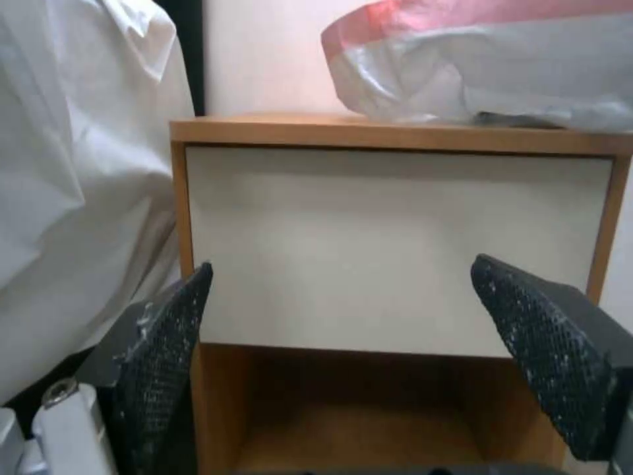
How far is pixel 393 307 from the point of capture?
1.035ft

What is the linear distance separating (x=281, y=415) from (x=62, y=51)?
19.01 inches

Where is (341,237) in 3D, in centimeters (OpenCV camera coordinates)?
(2.4, -0.3, 30.1)

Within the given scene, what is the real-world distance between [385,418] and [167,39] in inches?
21.37

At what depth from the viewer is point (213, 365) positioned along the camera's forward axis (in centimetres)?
36.9

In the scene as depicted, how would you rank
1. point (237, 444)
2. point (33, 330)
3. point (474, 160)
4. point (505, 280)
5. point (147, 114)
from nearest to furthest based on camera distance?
1. point (505, 280)
2. point (33, 330)
3. point (474, 160)
4. point (147, 114)
5. point (237, 444)

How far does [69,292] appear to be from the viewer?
0.245 metres

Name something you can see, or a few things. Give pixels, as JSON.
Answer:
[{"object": "garbage bag", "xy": [487, 72]}]

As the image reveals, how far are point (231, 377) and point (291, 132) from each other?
0.938 ft

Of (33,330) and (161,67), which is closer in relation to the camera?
(33,330)

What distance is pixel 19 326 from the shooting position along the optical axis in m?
0.211

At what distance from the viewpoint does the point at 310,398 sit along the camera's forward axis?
59.4cm

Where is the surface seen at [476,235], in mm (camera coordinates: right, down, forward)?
(148, -4, 295)

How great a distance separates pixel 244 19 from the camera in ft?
1.788

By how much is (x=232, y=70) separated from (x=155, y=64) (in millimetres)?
229

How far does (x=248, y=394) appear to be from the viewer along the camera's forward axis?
0.544 metres

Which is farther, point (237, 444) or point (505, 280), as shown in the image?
point (237, 444)

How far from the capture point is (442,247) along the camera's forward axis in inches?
11.78
